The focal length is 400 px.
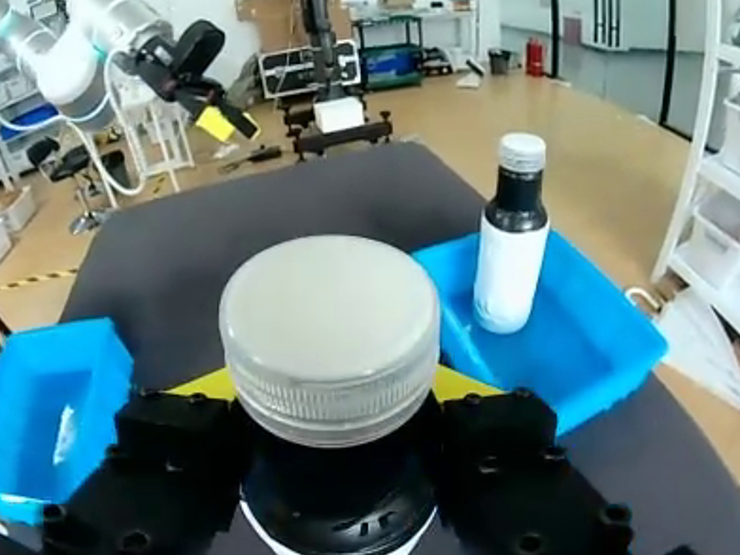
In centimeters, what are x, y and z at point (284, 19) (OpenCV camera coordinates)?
(-82.0, -245.4, 319.3)

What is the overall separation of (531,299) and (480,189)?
73.27 inches

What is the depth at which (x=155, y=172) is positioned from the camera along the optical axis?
2.641 m

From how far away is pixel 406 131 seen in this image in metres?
2.792

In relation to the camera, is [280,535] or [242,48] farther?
[242,48]

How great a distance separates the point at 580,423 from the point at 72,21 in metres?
0.800

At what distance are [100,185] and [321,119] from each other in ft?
5.730

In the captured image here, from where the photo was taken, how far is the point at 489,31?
13.473 ft

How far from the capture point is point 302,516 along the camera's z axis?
0.083 m

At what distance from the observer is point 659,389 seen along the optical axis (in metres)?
0.314

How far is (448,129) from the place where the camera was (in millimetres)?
2757

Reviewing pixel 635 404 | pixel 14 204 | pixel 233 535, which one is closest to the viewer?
pixel 233 535

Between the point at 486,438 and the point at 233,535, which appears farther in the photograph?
the point at 233,535

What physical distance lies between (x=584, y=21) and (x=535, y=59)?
799 millimetres

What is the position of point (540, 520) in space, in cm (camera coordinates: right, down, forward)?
(2.9, 4.3, 5.5)

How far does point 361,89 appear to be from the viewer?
3.542 metres

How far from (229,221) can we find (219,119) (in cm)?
24.7

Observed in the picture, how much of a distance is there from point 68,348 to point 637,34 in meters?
4.016

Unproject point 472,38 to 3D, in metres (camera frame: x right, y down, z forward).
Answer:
(1.269, -2.795, 4.027)

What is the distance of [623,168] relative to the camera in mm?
2107

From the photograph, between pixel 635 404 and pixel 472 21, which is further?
pixel 472 21

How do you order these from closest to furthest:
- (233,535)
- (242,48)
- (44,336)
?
(233,535)
(44,336)
(242,48)

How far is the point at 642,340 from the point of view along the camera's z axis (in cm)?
30.3
